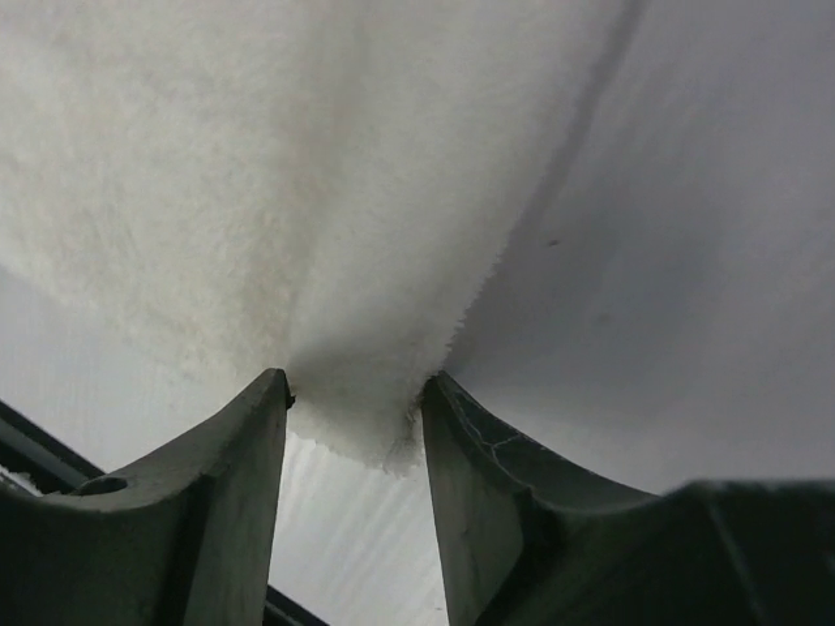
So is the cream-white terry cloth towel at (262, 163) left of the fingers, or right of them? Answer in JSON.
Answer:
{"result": "left"}
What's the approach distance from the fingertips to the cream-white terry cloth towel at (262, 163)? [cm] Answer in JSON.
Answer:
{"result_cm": 3.9}
